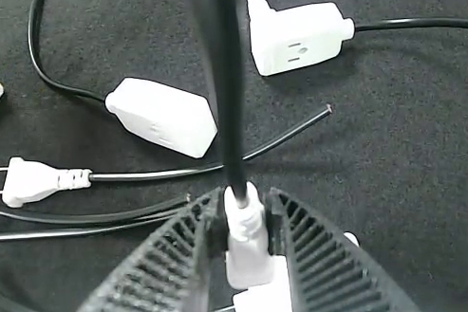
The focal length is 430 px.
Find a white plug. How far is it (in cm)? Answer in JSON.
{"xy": [248, 252], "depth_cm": 12.3}
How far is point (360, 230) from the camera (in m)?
0.198
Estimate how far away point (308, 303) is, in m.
0.087
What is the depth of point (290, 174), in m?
0.212
